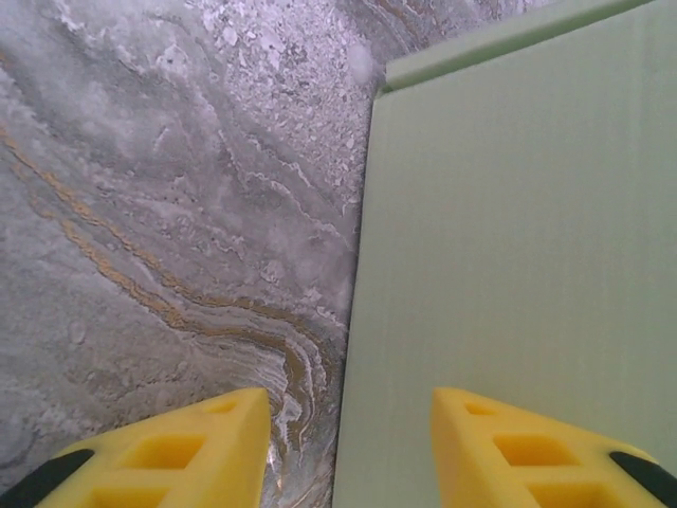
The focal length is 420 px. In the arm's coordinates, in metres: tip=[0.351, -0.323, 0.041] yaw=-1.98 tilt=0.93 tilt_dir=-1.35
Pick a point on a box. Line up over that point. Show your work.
Box: pixel (518, 234)
Where the gripper would land: (280, 389)
Error right in the picture ≈ 0.029 m
Error up in the picture ≈ 0.040 m
Picture right, in the arm's axes = (cos(yaw), sin(yaw)) = (cos(-1.98), sin(-1.98)) = (-0.398, -0.917)
Picture up, in the arm's axes = (-sin(yaw), cos(yaw)) = (0.917, -0.398)
Move = error right * picture right + error up * picture up = 0.029 * (-0.398, -0.917) + 0.040 * (0.917, -0.398) = (0.025, -0.043) m
New position = tip + move = (0.351, -0.323) + (0.025, -0.043) = (0.376, -0.366) m
Distance to move = sqrt(0.025^2 + (-0.043)^2) = 0.050 m
Already lined up (within 0.02 m)? 0.050 >= 0.02, so no
